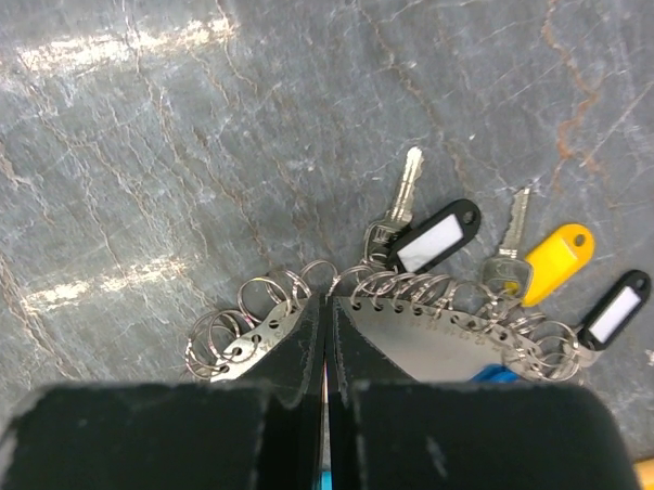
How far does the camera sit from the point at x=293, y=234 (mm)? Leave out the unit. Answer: 176
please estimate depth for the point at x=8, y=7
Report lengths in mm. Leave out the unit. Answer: 140
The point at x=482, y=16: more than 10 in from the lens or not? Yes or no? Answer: no
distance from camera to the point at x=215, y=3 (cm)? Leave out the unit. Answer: 15.0
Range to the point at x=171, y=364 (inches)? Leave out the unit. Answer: 7.1
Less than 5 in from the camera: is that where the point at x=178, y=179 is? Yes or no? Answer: no
